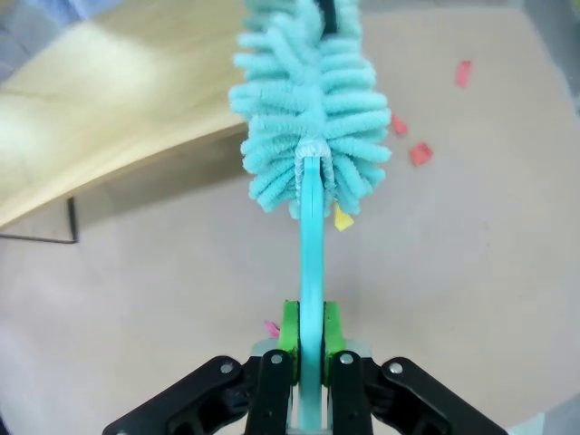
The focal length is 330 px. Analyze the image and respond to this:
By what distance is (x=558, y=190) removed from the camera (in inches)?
12.83

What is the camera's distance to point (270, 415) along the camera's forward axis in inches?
3.17

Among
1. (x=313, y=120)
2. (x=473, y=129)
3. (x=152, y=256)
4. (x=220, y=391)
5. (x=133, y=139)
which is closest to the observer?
(x=220, y=391)

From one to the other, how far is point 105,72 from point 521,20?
1.890ft

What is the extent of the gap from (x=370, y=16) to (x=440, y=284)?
0.366 metres

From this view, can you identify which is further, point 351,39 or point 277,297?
point 277,297

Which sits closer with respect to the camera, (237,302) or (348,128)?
(348,128)

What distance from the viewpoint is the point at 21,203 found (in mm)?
260

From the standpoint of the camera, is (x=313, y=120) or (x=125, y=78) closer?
(x=313, y=120)

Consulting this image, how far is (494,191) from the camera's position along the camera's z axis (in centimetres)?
34.2

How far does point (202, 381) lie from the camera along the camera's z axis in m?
0.093

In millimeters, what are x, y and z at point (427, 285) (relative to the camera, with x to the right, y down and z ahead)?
(158, 70, 347)

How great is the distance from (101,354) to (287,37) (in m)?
0.482

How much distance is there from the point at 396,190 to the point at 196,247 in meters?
0.250

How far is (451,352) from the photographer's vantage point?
0.335 metres

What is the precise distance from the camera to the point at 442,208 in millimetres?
351

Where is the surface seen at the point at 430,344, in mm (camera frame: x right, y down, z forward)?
(164, 140, 340)

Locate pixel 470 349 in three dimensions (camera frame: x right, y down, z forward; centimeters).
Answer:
(21.8, 14.9, 33.1)

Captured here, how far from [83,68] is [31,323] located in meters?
0.451

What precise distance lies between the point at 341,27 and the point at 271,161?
6.9 cm

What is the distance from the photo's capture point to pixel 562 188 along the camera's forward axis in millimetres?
325

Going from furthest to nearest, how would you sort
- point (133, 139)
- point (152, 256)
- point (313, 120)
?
point (152, 256)
point (133, 139)
point (313, 120)

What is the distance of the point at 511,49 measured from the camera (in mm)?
347
